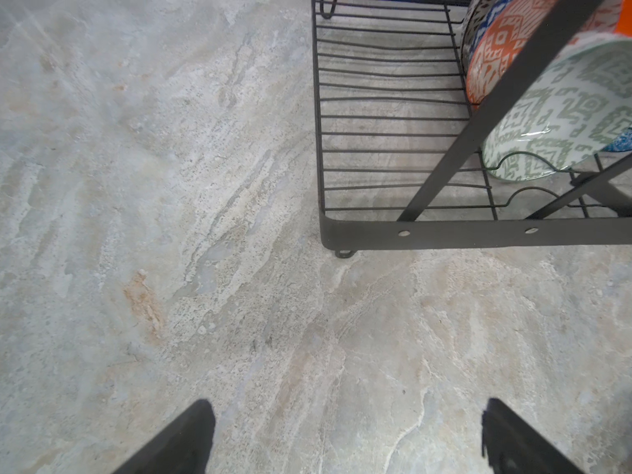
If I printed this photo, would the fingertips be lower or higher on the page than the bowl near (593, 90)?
Lower
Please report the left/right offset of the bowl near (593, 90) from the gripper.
8.1 inches to the right
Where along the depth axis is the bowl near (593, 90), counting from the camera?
About 9.2 inches
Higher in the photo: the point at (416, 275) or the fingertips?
The point at (416, 275)
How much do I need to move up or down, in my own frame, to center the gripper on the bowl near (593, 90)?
3.8 inches up
